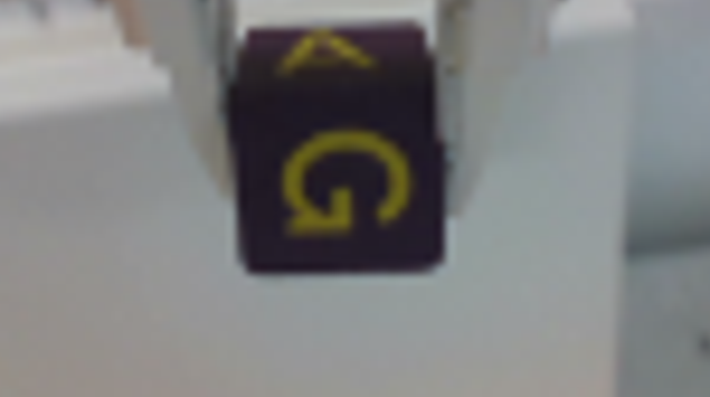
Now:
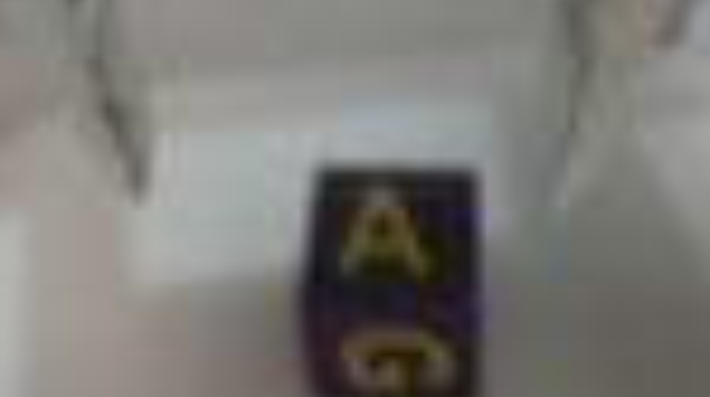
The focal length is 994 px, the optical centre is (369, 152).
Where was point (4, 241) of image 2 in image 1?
out of view
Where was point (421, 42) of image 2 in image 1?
out of view
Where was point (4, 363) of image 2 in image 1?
out of view
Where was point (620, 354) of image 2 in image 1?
out of view
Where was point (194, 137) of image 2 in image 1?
out of view
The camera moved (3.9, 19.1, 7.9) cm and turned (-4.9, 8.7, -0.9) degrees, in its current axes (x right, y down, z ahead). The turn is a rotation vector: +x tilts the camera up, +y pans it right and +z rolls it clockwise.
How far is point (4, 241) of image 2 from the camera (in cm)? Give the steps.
In image 1: out of view, so can't triangulate
Depth ≈ 22.4 cm
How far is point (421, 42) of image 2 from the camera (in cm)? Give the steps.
In image 1: out of view, so can't triangulate
Depth ≈ 26.3 cm
